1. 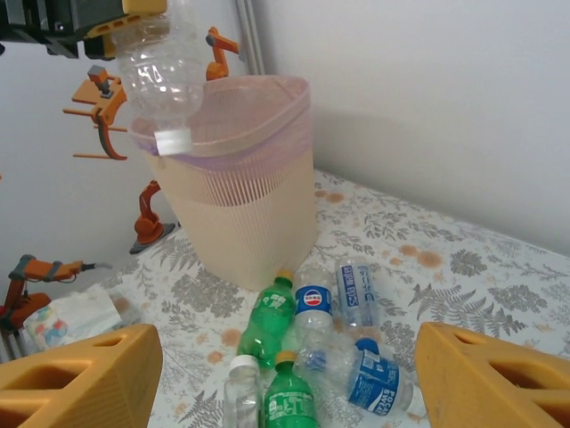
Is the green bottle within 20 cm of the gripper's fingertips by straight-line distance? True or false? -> false
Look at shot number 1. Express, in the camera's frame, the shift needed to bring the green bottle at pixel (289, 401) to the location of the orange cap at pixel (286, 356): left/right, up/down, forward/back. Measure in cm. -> left 0.4, up 2.7 and forward 6.4
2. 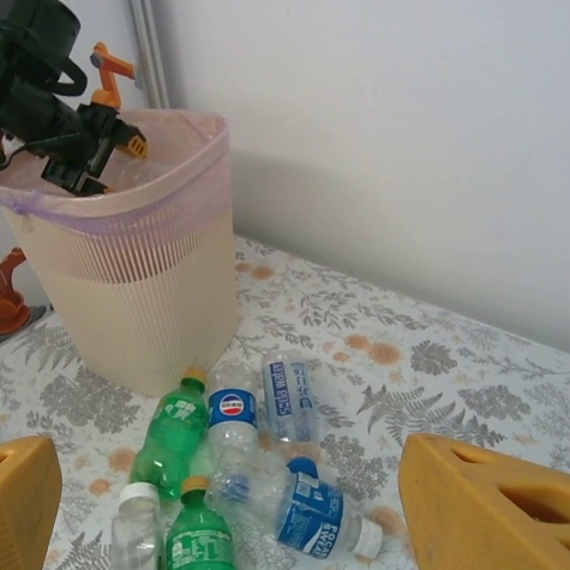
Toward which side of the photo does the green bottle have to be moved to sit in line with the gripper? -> right
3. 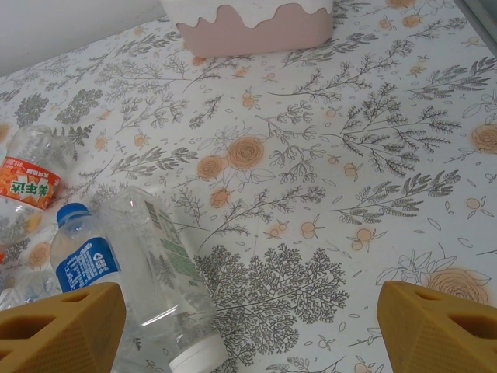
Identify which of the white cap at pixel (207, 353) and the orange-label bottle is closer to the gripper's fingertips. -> white cap
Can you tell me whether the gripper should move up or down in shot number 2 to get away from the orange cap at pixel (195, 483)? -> up
